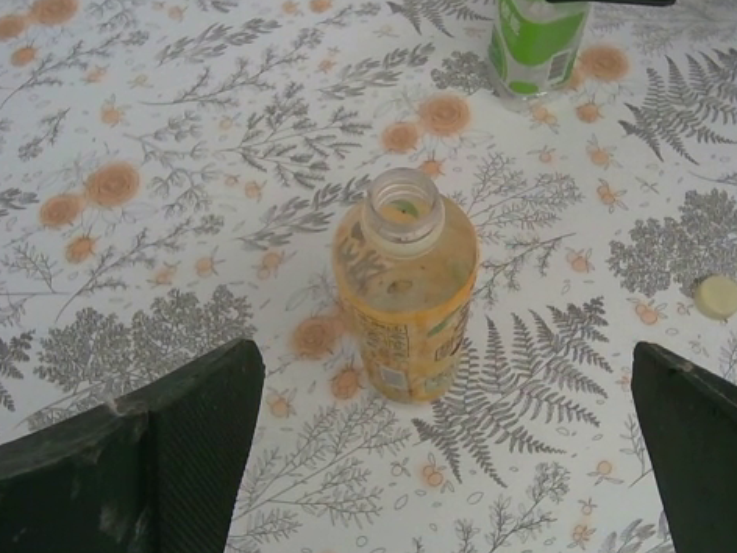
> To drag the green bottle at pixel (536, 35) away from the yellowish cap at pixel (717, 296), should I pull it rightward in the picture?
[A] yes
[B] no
B
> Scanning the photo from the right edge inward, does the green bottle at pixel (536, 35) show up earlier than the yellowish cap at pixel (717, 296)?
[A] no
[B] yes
A
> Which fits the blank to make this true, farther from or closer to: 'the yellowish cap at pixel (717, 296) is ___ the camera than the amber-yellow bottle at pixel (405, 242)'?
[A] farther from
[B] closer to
A
